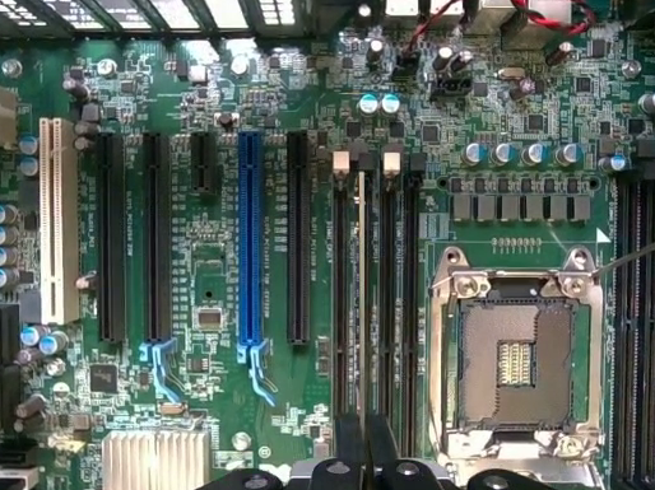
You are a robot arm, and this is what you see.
Along the camera's viewing axis, the point at x=630, y=330 is 21.7 centimeters out.
The Euclidean distance from the point at x=630, y=330 to the point at x=450, y=353 measures 7.8 centimeters.
Looking through the camera, the point at x=12, y=231 is about 21.5 centimeters away.
The z-distance from the camera to the point at x=574, y=59 is 21.8 centimeters.
The camera depth at the point at x=450, y=353 is 22.0 centimeters.
The distance from the point at x=7, y=192 to the point at x=614, y=458 is 29.3 centimeters.
Measured in 3D, the distance from the point at x=12, y=231 to the point at x=372, y=359 is 16.7 centimeters.
The distance between the lens and the point at x=372, y=359 is 22.0 centimeters.
